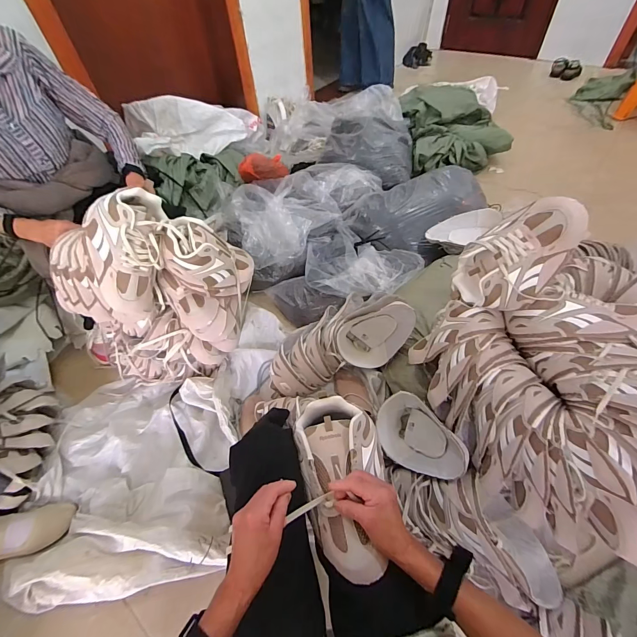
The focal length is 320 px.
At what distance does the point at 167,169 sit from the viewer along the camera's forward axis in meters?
1.44

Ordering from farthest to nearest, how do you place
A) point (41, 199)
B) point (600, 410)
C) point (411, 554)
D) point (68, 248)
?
point (41, 199), point (68, 248), point (600, 410), point (411, 554)

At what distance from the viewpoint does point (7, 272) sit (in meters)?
1.11

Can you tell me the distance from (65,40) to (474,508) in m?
1.95

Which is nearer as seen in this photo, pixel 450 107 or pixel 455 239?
pixel 455 239

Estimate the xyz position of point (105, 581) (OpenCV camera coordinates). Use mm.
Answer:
(-419, 519, 633)

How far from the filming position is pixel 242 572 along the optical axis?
364mm

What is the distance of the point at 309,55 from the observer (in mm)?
2017

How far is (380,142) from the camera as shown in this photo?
4.877 ft

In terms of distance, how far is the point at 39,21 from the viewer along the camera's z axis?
111.3 cm

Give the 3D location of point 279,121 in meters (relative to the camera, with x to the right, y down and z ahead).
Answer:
(-0.240, -1.206, 1.969)

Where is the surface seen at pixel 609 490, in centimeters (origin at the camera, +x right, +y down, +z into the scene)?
(43.9, 25.9, 48.4)

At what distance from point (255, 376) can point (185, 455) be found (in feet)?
0.94

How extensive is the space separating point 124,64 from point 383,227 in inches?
67.69

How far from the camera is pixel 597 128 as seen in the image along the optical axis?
1995mm

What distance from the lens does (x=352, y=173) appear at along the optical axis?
4.370 feet

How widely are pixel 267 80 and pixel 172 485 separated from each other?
7.487ft

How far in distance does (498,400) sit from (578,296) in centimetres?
25.2

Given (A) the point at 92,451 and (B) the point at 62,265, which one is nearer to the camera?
(B) the point at 62,265

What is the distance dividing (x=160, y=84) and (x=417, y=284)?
76.70 inches

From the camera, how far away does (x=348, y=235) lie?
1.25 m

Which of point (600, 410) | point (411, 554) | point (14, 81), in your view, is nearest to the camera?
point (411, 554)
